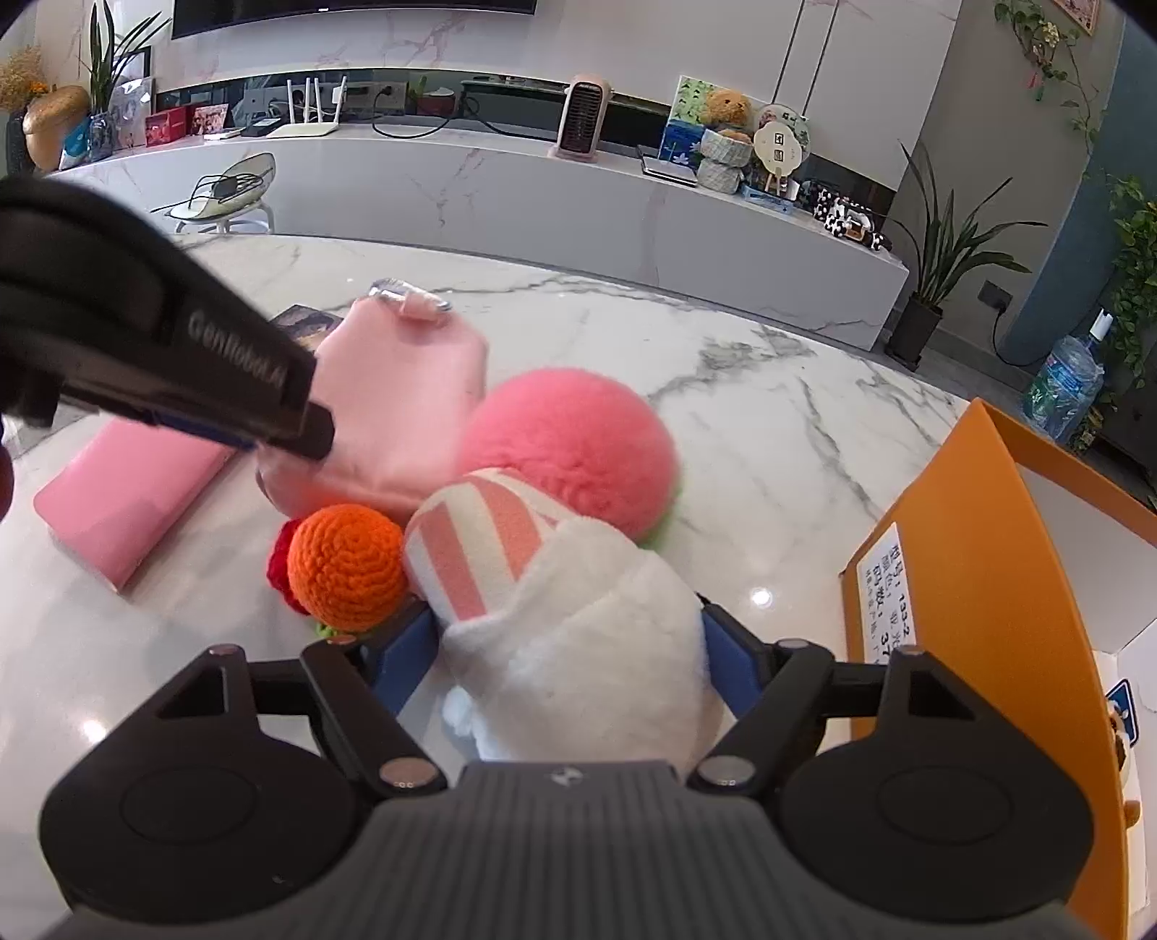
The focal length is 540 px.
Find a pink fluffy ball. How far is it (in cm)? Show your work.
Pixel: (576, 432)
Edges: (480, 405), (676, 480)
Size in the image = sqrt((676 - 480)^2 + (480 - 405)^2) = 210 px
Physical size: about 7.4 cm
Depth = focal length * physical size / size in the image = 540 * 7.4 / 210 = 19.0 cm
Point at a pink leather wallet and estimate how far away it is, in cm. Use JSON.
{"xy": [130, 484], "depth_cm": 18.0}
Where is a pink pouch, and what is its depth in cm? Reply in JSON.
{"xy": [399, 377], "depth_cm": 21.1}
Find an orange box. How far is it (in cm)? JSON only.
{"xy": [1030, 562], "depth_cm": 11.8}
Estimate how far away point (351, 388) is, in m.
0.20
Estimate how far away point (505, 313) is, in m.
0.36
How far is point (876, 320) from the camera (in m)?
1.40
